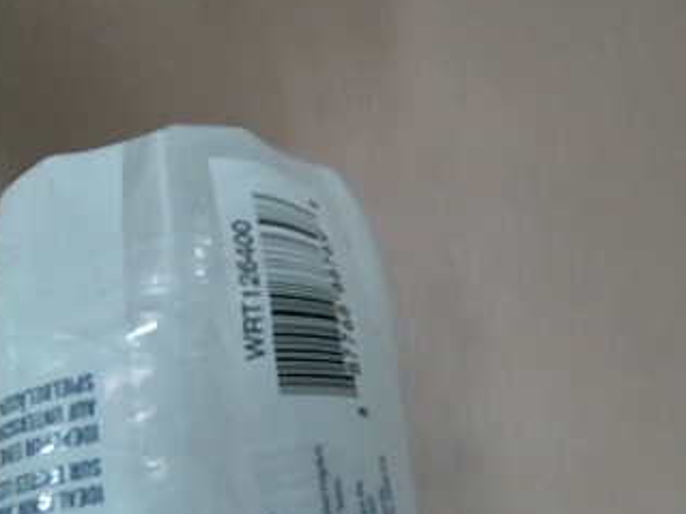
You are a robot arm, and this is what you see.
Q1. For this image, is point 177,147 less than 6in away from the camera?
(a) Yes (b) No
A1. a

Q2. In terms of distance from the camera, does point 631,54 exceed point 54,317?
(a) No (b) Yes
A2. b

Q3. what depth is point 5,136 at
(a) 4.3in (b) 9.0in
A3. b

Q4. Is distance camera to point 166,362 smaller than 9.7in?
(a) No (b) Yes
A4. b

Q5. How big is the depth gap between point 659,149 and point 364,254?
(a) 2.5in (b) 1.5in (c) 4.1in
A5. c

